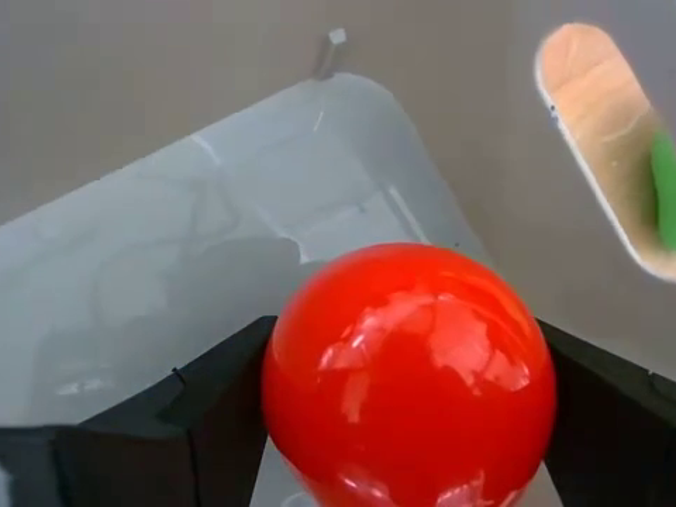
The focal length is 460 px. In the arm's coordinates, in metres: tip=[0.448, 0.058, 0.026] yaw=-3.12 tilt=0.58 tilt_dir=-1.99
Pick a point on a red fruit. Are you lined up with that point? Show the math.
Red fruit: at (409, 373)
Where the gripper would land: (393, 333)
Error right in the picture ≈ -0.012 m (measured parallel to the ground, though from here the point appears right of the landing spot)
Error up in the picture ≈ -0.006 m
Picture right, in the arm's axes = (cos(yaw), sin(yaw)) = (cos(-3.12), sin(-3.12)) = (-1.000, -0.022)
Picture up, in the arm's axes = (-sin(yaw), cos(yaw)) = (0.022, -1.000)
Move = error right * picture right + error up * picture up = -0.012 * (-1.000, -0.022) + (-0.006) * (0.022, -1.000) = (0.012, 0.006) m
New position = tip + move = (0.448, 0.058) + (0.012, 0.006) = (0.460, 0.064) m
Length of the move = sqrt(0.012^2 + 0.006^2) = 0.013 m
Lined up (within 0.02 m)? 0.013 < 0.02, so yes
